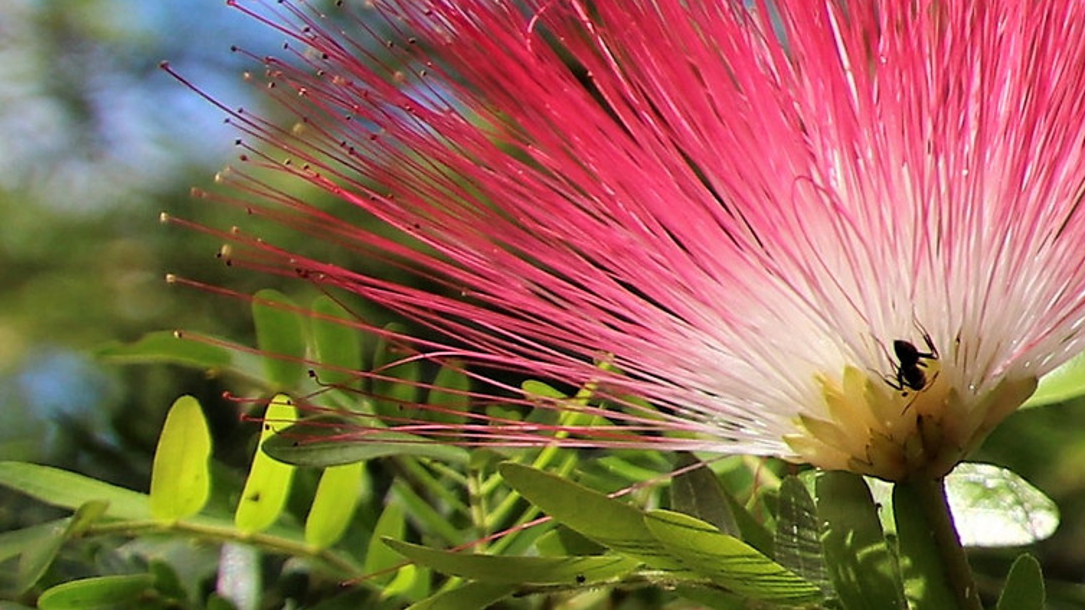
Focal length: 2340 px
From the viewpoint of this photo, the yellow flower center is 13.2 cm away.
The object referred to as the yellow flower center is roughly 1.4 cm long.
